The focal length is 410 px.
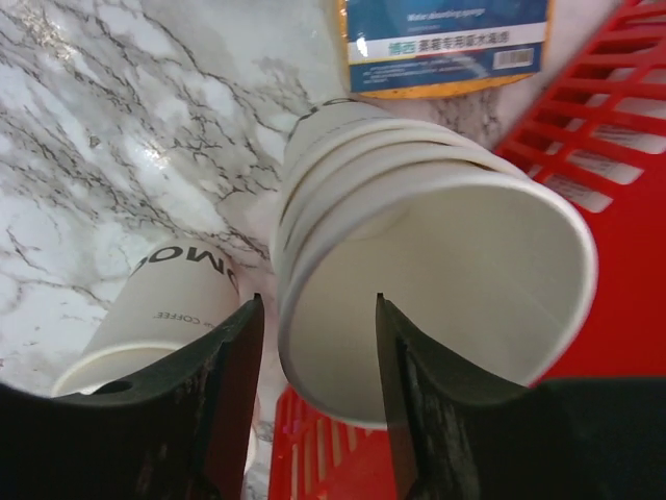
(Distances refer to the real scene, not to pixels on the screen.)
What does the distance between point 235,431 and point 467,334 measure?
89mm

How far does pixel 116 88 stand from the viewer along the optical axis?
8.22 inches

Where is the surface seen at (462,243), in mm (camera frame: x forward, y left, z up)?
(165, -51, 4)

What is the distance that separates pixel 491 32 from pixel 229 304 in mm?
191

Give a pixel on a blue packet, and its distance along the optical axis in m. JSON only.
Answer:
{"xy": [447, 41], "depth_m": 0.194}

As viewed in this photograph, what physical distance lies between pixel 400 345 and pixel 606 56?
206 millimetres

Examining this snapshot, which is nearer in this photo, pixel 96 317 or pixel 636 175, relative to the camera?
pixel 636 175

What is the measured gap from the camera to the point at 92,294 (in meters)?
0.269

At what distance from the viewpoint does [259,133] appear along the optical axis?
0.769 feet

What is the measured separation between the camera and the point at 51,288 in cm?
26.1

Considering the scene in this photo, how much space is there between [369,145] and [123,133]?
0.164 meters

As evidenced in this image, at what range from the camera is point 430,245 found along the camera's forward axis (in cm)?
18.8

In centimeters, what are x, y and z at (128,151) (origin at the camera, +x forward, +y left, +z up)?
(22.6, 11.6, 5.6)

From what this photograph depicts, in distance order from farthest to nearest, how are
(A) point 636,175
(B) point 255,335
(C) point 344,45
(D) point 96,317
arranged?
1. (D) point 96,317
2. (C) point 344,45
3. (A) point 636,175
4. (B) point 255,335

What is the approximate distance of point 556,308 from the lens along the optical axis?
125mm

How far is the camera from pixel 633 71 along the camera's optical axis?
19.0 centimetres

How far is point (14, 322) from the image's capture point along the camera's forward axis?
269 mm

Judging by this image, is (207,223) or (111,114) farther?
(207,223)
